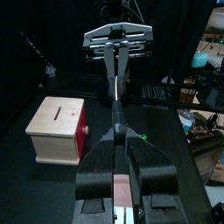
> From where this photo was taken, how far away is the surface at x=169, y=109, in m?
I'd estimate 0.66 metres.
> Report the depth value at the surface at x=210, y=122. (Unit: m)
Roughly 0.95 metres.
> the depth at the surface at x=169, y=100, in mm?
Estimated at 708 millimetres.
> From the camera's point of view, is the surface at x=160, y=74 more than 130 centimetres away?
no
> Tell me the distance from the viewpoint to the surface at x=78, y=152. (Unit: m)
The depth is 0.44 metres.
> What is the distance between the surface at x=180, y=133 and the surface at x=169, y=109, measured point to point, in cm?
Looks like 13 centimetres.
